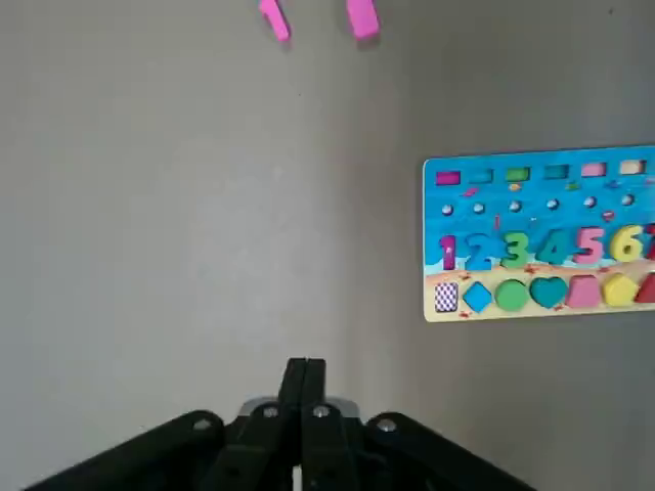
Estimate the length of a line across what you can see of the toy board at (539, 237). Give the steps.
Actual size ≈ 17.7 cm
Opposite edges: (535, 152), (544, 315)
Size in the image = √((544 - 535)² + (315 - 152)²) = 163 px
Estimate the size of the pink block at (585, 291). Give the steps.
Actual size ≈ 3.4 cm
Opposite edges: (568, 291), (599, 291)
Size in the image = 599 - 568 = 31 px
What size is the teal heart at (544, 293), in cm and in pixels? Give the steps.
Actual size ≈ 3.8 cm
Opposite edges: (530, 293), (565, 293)
Size in the image = 565 - 530 = 35 px
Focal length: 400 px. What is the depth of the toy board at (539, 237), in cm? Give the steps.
Distance = focal length · actual size / size in the image = 400 · 17.7 / 163 = 43.4 cm
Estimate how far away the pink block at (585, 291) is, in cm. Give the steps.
Distance = focal length · actual size / size in the image = 400 · 3.4 / 31 = 43.9 cm
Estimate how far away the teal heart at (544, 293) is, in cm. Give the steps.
Distance = focal length · actual size / size in the image = 400 · 3.8 / 35 = 43.4 cm
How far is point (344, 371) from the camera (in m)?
0.459
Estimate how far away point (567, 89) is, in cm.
38.1
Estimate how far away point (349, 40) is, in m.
0.373
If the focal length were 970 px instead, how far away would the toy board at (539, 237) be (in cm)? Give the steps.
Distance = focal length · actual size / size in the image = 970 · 17.7 / 163 = 105.3 cm
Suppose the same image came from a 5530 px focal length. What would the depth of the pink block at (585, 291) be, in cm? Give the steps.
Distance = focal length · actual size / size in the image = 5530 · 3.4 / 31 = 606.5 cm
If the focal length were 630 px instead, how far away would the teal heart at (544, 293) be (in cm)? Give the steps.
Distance = focal length · actual size / size in the image = 630 · 3.8 / 35 = 68.4 cm
